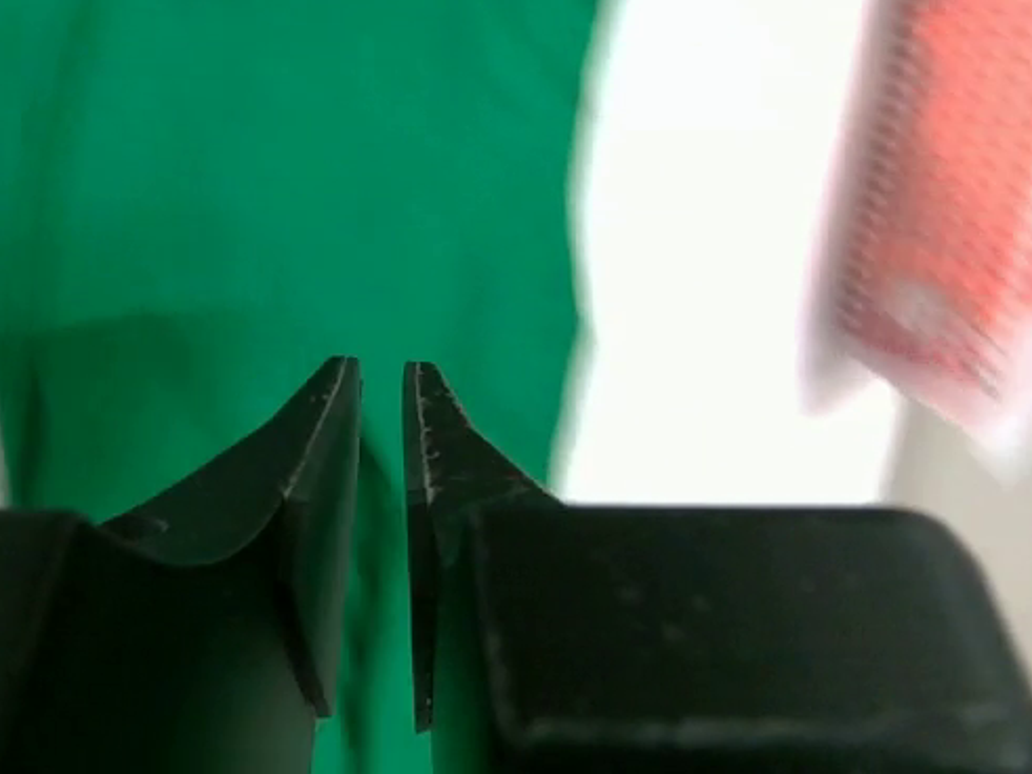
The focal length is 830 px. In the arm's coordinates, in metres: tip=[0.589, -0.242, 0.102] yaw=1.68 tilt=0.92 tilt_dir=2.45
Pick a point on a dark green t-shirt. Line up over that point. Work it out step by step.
Dark green t-shirt: pixel (278, 13)
Going straight down, the gripper lands at: (168, 284)
Error right in the image: about 0.033 m
Error up in the image: about 0.065 m
Image right, in the arm's axes = (cos(yaw), sin(yaw)) = (cos(1.68), sin(1.68)) = (-0.109, 0.994)
Image up, in the arm's axes = (-sin(yaw), cos(yaw)) = (-0.994, -0.109)
Move = error right * image right + error up * image up = 0.033 * (-0.109, 0.994) + 0.065 * (-0.994, -0.109) = (-0.068, 0.026) m
Goal = tip + move = (0.589, -0.242) + (-0.068, 0.026) = (0.521, -0.216) m
Distance to move = sqrt((-0.068)^2 + 0.026^2) = 0.073 m
Lined up before moving (within 0.02 m)? 0.073 >= 0.02, so no
